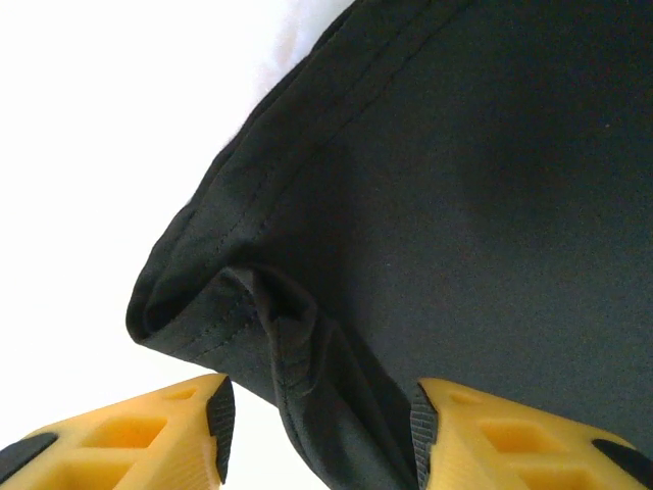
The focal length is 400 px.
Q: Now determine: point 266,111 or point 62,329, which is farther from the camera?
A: point 62,329
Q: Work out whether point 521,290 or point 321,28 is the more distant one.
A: point 521,290
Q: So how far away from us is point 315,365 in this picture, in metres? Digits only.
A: 0.136
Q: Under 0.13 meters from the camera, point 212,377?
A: Yes.
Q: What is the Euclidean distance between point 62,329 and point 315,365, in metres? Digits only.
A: 0.096
